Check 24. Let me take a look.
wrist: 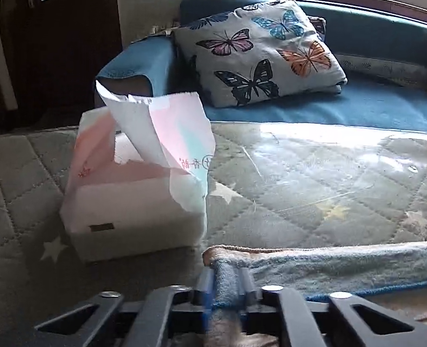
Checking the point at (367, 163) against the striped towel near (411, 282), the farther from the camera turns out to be the point at (367, 163).
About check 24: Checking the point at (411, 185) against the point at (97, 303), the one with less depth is the point at (97, 303).
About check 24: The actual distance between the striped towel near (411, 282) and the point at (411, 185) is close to 118 millimeters.
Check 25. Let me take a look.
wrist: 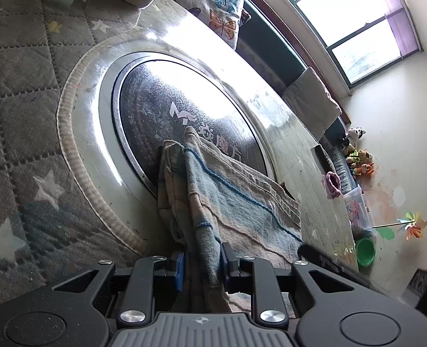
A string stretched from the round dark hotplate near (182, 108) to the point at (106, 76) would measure 93 millimeters.
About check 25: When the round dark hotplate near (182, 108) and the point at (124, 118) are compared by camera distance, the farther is the round dark hotplate near (182, 108).
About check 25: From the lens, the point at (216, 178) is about 197 millimeters away.
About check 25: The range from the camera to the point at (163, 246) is 163 millimeters.
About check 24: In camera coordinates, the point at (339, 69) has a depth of 1224 millimeters.
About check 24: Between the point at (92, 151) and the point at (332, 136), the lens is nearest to the point at (92, 151).
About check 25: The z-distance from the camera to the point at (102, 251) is 128 millimeters.
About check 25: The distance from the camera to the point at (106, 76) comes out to 194 millimeters.
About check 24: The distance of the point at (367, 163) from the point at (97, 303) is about 272 millimeters.
